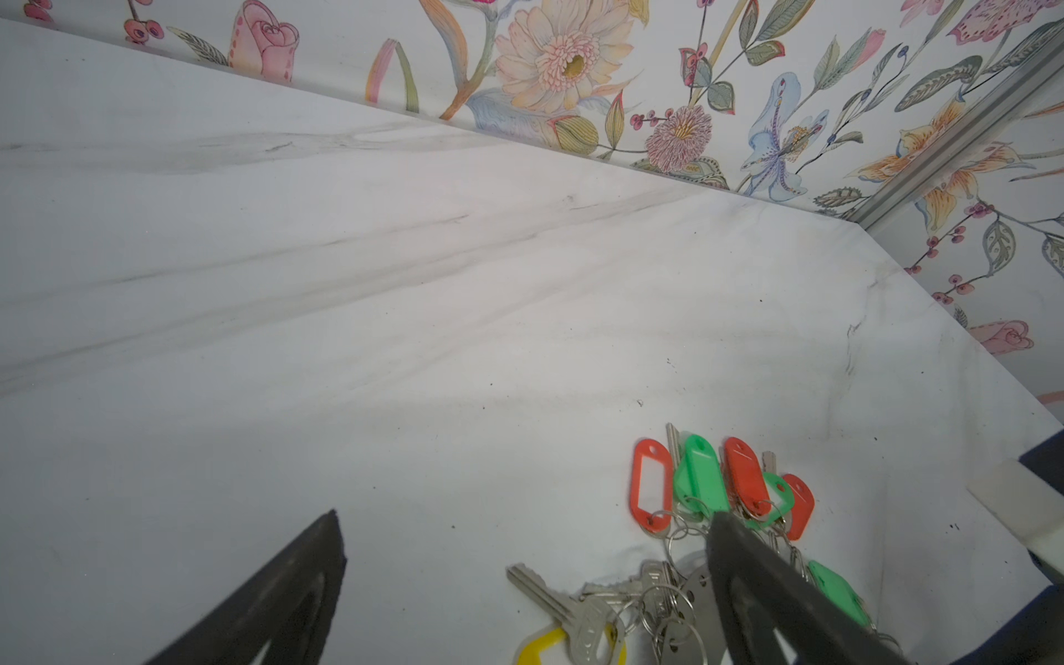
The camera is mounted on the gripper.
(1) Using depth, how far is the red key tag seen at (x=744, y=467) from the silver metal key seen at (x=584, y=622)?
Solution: roughly 5.3 in
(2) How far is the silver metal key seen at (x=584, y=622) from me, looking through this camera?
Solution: roughly 6.3 in
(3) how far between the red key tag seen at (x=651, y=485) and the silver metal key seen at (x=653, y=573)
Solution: roughly 1.6 in
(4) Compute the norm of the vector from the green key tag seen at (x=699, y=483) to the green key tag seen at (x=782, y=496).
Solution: roughly 2.5 in
